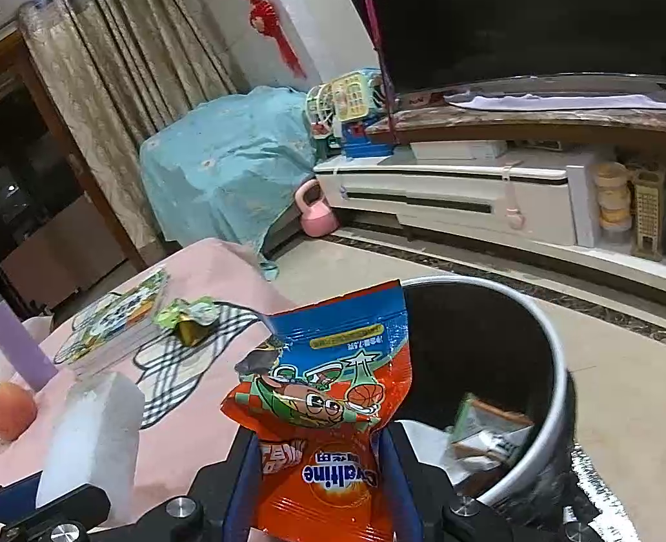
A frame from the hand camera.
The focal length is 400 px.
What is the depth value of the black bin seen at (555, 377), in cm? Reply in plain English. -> Relative to the camera, the black bin seen at (555, 377) sits at a depth of 17.1 centimeters.
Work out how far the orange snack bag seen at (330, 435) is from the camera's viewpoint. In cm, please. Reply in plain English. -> The depth of the orange snack bag seen at (330, 435) is 11.2 centimeters.
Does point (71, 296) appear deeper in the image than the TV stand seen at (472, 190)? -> Yes.
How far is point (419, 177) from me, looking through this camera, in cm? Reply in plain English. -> The camera is separated from point (419, 177) by 121.9 centimeters.
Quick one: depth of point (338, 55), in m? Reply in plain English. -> The estimated depth of point (338, 55) from the camera is 1.694 meters.
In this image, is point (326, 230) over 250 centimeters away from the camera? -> No.
